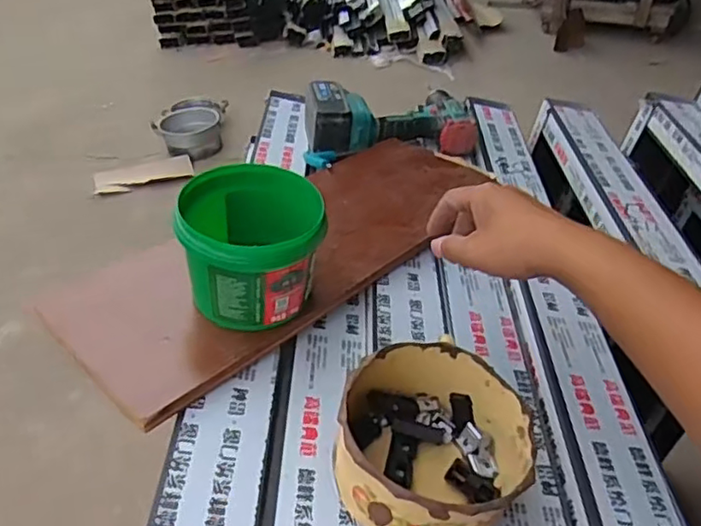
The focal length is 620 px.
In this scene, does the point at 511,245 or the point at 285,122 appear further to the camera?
the point at 285,122

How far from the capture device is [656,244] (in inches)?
28.88

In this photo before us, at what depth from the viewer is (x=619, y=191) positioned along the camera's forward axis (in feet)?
2.69

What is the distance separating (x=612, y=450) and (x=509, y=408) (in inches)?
4.71

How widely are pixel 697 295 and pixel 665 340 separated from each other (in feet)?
0.11

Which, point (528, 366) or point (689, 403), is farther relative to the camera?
point (528, 366)

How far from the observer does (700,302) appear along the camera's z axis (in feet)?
1.26

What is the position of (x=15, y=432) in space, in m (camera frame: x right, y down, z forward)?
(-1.027, 0.521, 1.893)

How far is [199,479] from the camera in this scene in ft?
1.55

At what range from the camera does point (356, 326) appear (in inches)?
25.33

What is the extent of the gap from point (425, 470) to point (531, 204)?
0.743 ft

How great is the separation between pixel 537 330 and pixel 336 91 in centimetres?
44.7

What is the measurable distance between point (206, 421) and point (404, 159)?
46.2cm

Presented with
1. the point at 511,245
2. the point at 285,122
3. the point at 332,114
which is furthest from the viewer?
the point at 285,122

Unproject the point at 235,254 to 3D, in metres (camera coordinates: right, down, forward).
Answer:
(-0.096, -0.007, 0.516)

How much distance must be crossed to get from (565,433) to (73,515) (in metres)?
1.87

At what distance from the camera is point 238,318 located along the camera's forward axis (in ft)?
1.83

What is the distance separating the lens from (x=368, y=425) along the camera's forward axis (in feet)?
1.67

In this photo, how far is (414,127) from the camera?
892 millimetres

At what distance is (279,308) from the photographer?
0.56 metres

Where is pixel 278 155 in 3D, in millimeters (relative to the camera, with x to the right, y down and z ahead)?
(-102, -151, 868)

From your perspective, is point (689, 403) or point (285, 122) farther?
point (285, 122)

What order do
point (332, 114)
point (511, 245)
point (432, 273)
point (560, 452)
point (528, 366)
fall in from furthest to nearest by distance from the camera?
point (332, 114)
point (432, 273)
point (528, 366)
point (560, 452)
point (511, 245)
